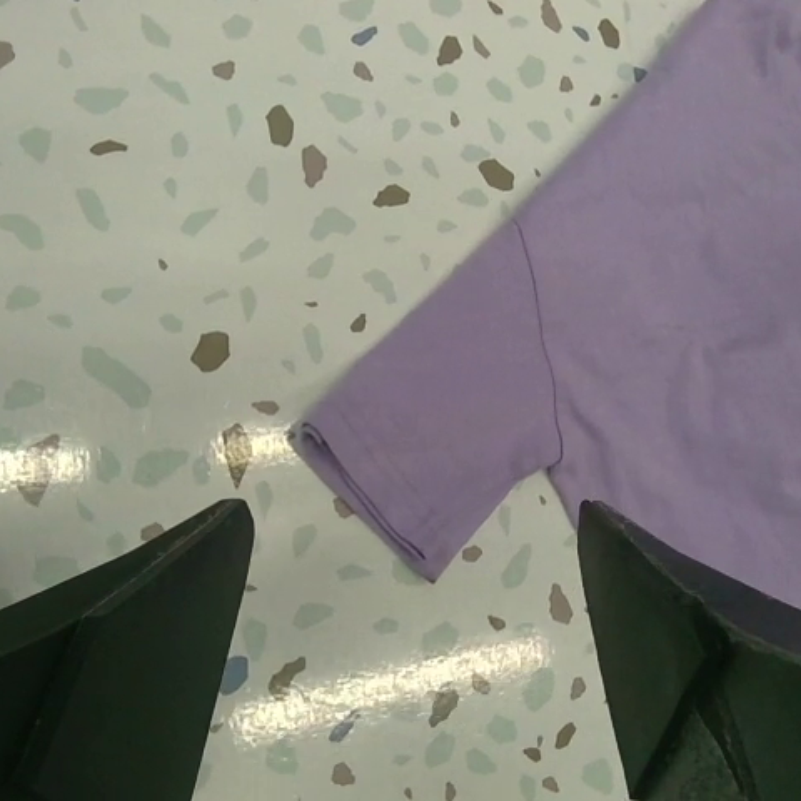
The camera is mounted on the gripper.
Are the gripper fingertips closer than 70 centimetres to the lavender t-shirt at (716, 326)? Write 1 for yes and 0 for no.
1
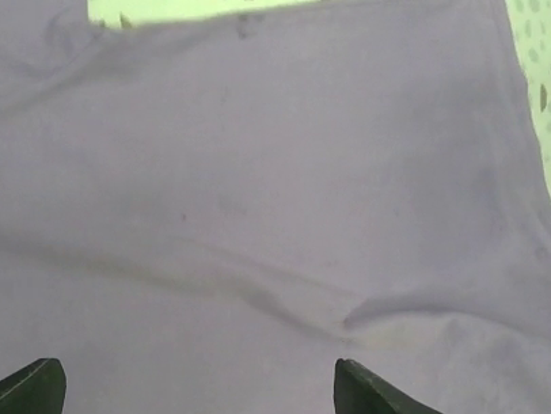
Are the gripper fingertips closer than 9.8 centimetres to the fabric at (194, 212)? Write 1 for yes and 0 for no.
0
